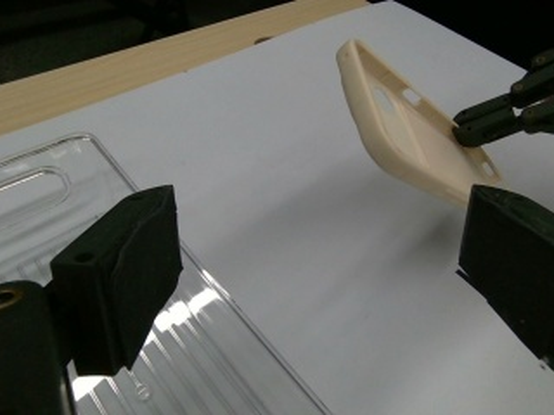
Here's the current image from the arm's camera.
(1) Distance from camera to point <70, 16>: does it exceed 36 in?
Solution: yes
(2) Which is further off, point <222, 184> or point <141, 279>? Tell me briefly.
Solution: Point <222, 184> lies farther out.
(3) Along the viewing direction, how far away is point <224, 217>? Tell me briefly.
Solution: 11.4 in from the camera.
